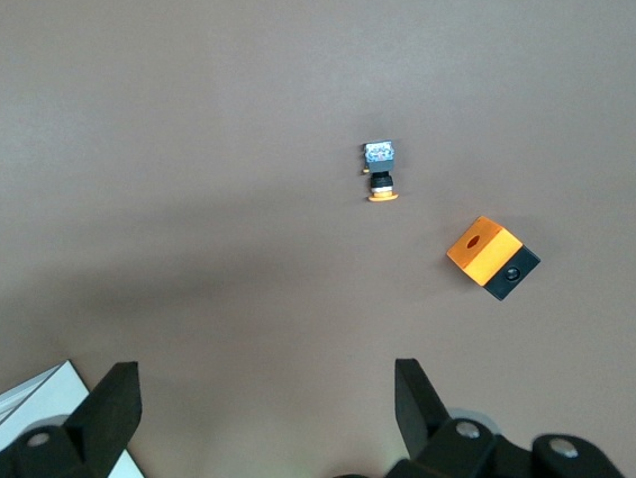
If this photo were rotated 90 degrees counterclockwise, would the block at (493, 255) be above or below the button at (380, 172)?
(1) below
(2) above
2
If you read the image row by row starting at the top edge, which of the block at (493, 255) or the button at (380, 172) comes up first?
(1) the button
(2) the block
1
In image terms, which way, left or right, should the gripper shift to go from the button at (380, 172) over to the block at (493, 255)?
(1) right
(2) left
1
